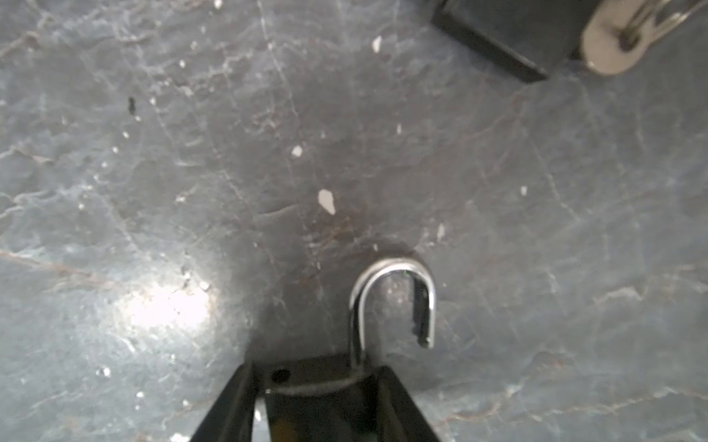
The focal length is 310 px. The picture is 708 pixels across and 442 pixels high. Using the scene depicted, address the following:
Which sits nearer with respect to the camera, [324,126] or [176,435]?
[324,126]

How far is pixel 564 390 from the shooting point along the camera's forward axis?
0.12 meters

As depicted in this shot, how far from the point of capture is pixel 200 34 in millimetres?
67

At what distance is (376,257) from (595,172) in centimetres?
6.4

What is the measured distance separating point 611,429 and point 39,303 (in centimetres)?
18.9

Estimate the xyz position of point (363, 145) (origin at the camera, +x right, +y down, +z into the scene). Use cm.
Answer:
(0.2, -1.9, 8.1)

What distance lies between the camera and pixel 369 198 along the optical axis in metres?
0.09

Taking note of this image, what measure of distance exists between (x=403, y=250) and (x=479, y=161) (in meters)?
0.03

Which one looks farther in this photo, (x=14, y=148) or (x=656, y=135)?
(x=656, y=135)

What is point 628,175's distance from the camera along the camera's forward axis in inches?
3.78

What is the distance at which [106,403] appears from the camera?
3.58 inches

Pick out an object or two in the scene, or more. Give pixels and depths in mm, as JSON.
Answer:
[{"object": "key", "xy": [609, 39], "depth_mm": 79}, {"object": "small black padlock", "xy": [319, 408], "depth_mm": 86}]

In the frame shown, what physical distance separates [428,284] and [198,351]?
0.234 feet

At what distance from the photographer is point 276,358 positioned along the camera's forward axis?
0.10 meters

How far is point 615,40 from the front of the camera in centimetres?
7.9

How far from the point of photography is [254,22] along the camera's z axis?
2.68 inches

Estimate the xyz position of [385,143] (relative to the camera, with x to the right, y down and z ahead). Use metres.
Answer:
(0.008, -0.019, 0.082)
